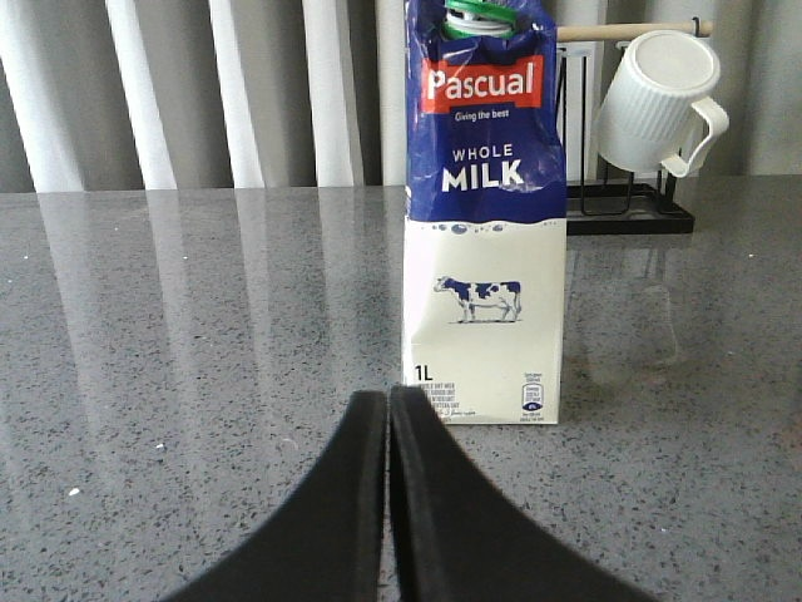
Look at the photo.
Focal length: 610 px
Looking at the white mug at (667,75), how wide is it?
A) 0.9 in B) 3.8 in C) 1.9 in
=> B
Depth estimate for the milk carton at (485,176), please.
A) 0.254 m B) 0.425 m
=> A
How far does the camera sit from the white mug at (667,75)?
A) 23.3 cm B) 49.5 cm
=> B
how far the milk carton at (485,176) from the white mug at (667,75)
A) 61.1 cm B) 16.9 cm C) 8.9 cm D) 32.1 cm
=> D
